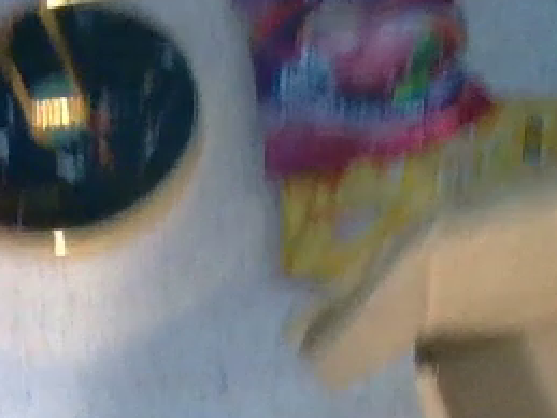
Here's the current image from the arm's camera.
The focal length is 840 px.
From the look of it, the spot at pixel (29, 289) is 43 cm from the camera.
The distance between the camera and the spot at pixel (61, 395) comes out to 41 cm.
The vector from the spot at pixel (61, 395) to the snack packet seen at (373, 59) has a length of 23 cm.
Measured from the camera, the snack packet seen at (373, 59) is 45 cm away.
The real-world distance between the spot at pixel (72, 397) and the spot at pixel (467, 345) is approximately 19 cm.
